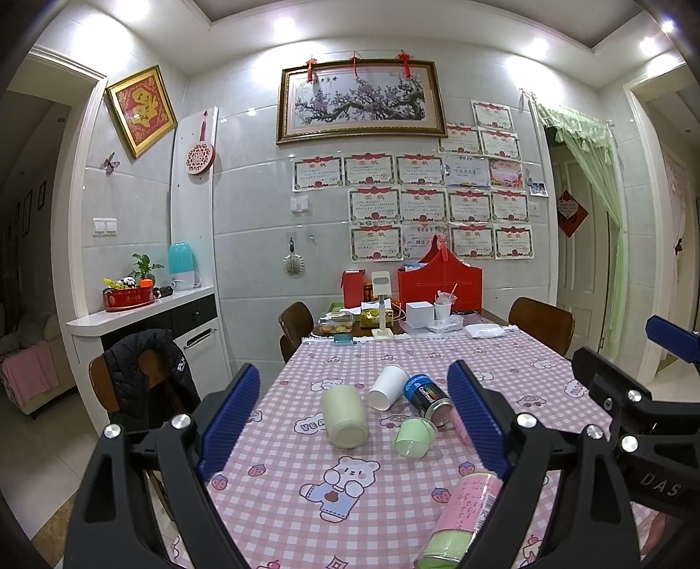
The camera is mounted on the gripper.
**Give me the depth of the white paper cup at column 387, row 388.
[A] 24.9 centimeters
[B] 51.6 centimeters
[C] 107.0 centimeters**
B

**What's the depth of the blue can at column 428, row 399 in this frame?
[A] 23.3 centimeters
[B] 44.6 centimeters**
B

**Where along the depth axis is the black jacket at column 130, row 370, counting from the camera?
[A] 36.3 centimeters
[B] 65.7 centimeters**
B

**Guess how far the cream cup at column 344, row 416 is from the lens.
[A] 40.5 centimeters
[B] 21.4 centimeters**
A

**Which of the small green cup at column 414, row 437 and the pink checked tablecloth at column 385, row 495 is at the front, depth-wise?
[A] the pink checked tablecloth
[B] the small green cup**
A

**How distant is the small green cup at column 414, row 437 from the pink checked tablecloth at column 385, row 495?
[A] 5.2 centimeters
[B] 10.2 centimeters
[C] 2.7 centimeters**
B

